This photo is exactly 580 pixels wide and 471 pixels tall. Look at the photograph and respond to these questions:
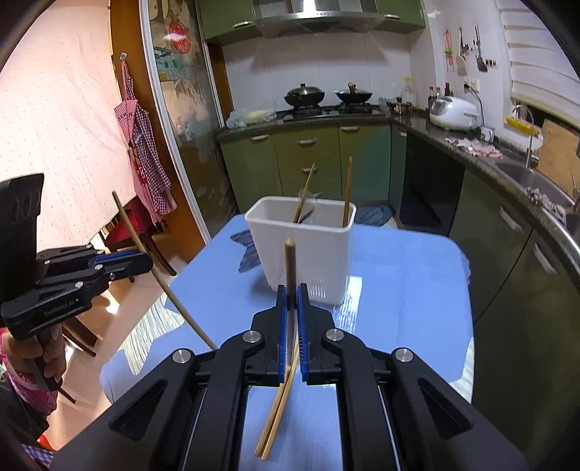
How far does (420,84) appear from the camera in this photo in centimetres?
135.2

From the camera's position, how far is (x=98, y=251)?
14.9cm

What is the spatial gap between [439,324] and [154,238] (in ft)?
7.826

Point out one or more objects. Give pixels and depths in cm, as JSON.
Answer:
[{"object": "white utensil holder", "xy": [303, 250], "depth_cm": 29.1}, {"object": "blue tablecloth", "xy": [399, 290], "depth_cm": 34.6}]

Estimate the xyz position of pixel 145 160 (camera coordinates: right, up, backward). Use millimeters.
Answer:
(-791, 438, -1001)

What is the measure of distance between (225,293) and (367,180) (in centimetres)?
156.8

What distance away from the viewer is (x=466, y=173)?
62.7cm

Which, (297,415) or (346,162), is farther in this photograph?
(346,162)

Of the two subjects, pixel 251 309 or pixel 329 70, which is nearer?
pixel 251 309

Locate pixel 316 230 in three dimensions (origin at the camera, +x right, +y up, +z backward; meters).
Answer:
(0.033, 0.010, -0.260)

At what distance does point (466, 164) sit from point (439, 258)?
0.541m

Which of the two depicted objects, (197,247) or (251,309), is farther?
(197,247)

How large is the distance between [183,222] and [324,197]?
3.606 ft

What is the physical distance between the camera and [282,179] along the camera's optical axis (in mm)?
1710

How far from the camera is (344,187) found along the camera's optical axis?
5.629 feet

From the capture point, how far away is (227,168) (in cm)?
166.1

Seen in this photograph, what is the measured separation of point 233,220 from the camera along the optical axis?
0.620 meters

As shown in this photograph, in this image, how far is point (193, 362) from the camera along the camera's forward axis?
0.065 m
